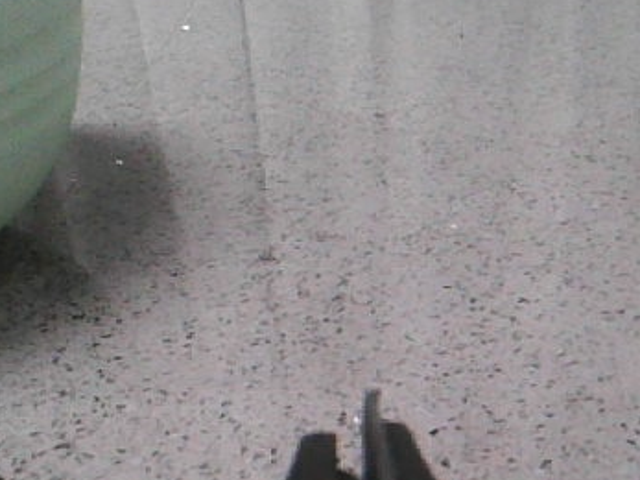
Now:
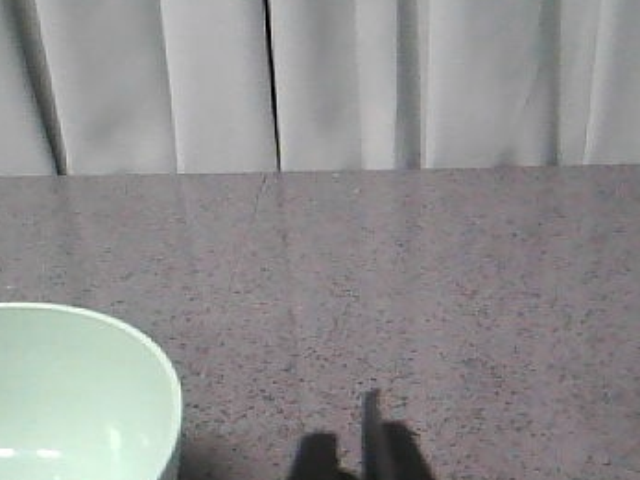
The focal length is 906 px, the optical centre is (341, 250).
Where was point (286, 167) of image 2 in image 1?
out of view
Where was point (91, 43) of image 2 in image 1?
out of view
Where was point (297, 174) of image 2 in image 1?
out of view
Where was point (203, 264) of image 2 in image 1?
[147, 17]
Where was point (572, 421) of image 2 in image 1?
[559, 106]
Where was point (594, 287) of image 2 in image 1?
[582, 20]
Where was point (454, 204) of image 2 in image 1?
out of view
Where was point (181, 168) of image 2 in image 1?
out of view
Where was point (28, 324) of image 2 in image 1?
out of view
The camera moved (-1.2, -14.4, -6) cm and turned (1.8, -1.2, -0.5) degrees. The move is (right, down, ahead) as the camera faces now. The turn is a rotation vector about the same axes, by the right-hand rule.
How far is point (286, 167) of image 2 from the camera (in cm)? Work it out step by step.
Match in image 1: out of view, so can't triangulate
Depth by eye: about 80.5 cm
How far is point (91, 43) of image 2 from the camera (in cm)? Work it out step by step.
Match in image 1: out of view, so can't triangulate
Depth by eye: about 76.1 cm
